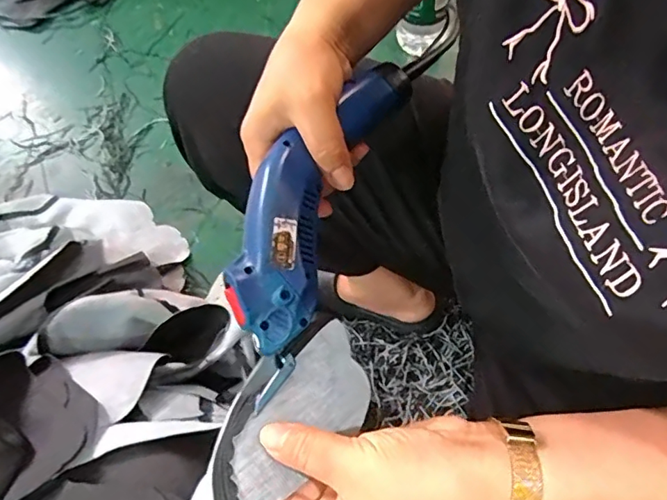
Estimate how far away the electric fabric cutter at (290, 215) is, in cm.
32.2
